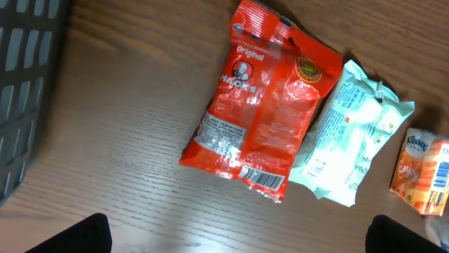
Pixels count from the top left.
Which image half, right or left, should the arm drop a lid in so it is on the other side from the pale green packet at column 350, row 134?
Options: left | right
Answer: left
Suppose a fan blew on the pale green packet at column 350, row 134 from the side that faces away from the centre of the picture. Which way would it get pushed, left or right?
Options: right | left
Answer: left
